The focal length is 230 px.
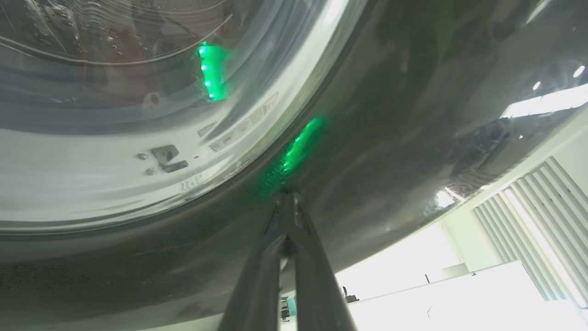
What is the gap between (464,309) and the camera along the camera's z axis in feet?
3.678

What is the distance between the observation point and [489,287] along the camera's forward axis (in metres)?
1.179

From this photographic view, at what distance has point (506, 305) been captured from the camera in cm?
113.6
